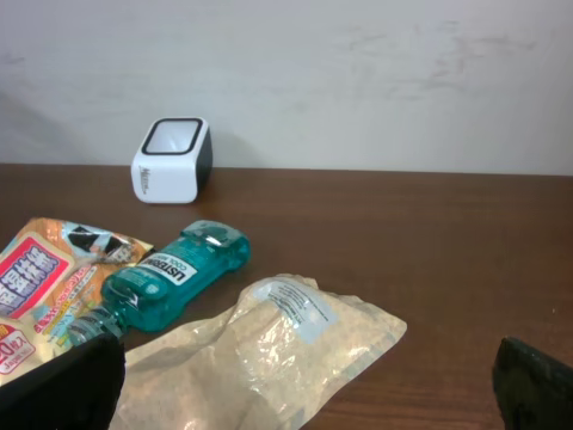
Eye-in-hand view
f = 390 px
Measure the spot at x=418, y=389 to the spot at x=501, y=325, straight line. (in inches) Just the number.
4.1
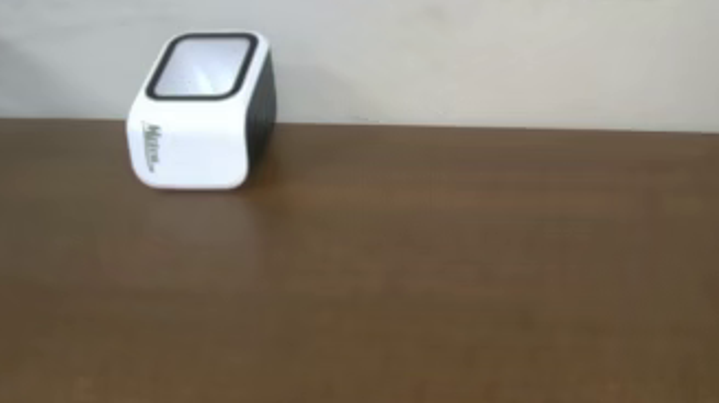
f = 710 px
Measure the spot at x=362, y=156 to the spot at x=674, y=191, straight line. (in inches) Just the number.
9.6
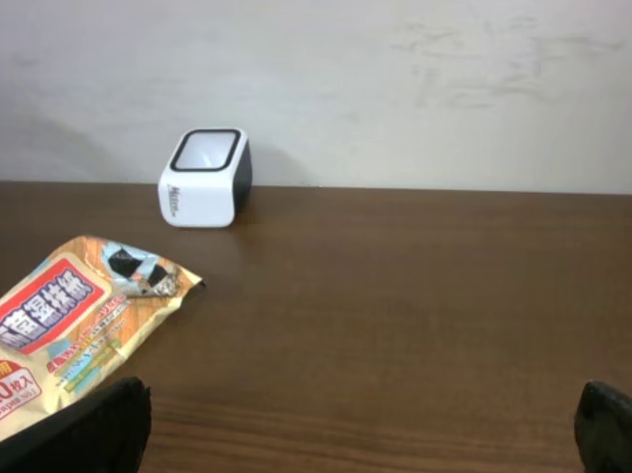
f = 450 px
Measure the spot at x=419, y=468 to the spot at x=426, y=191, straight line. (in inches) Just the number.
16.3
